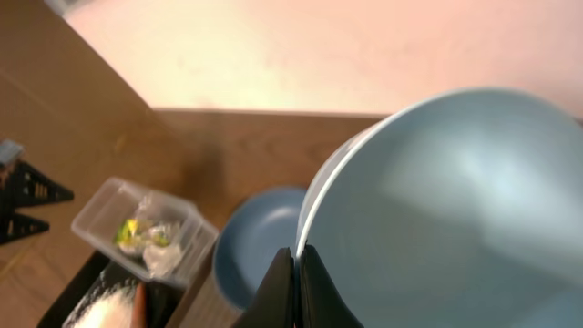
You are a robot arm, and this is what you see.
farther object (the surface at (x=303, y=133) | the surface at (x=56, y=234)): The surface at (x=56, y=234)
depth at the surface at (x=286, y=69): 23.6 in
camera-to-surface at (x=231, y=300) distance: 16.7 in
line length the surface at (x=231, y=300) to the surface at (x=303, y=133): 14.2 in
